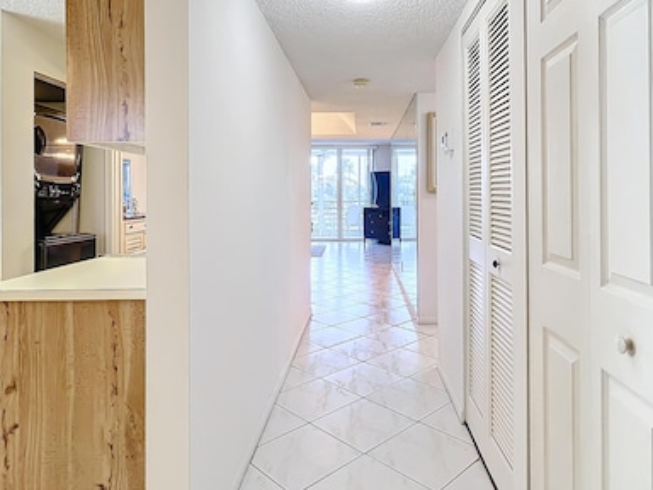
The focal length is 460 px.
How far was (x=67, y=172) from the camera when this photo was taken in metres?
4.06

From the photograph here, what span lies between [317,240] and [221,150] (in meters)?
9.90

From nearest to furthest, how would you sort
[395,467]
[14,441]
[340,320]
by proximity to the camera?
[14,441] → [395,467] → [340,320]

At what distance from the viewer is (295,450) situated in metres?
2.30

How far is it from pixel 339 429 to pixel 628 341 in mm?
1808

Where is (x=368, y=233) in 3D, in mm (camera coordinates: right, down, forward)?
(1053, -307, 10919)

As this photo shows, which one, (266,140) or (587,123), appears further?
(266,140)

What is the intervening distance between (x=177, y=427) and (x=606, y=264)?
1256mm

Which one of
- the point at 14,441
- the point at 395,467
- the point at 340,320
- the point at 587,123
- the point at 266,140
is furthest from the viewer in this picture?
the point at 340,320

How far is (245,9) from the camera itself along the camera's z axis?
1.97 m

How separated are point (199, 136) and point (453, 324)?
184 centimetres

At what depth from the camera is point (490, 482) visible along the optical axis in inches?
76.9

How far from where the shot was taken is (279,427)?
2.51 meters

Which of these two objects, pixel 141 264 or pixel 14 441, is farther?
pixel 141 264

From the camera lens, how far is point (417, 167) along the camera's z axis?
13.9 feet

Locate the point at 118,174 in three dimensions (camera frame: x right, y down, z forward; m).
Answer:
(-1.93, -0.70, 4.53)

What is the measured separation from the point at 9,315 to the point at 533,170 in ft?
5.63

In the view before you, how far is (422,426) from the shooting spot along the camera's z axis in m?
2.45

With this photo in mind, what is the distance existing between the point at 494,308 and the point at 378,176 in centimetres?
902

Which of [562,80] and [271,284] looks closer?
[562,80]

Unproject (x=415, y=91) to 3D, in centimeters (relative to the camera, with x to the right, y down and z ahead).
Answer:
(83, -142, 400)

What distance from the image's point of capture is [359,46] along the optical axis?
2.78 metres

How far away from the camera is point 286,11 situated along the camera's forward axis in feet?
7.35
